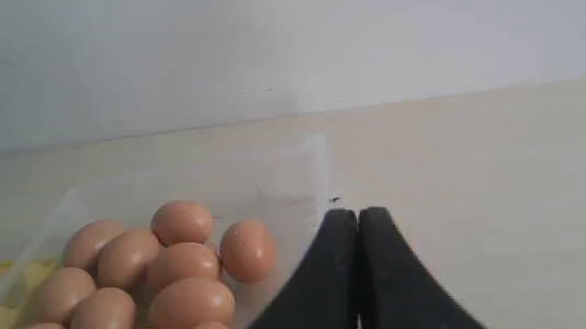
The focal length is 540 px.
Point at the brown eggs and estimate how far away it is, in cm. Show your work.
Pixel: (166, 279)
Edges: (146, 278), (216, 256)
Size in the image = sqrt((216 - 146)**2 + (278 - 256)**2) = 73 px
Real size ~ 5.6 cm
Depth = focal length * real size / size in the image = 540 * 5.6 / 73 = 41.4 cm
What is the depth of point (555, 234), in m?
0.444
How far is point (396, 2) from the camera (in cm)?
65.3
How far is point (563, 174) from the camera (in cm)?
52.1
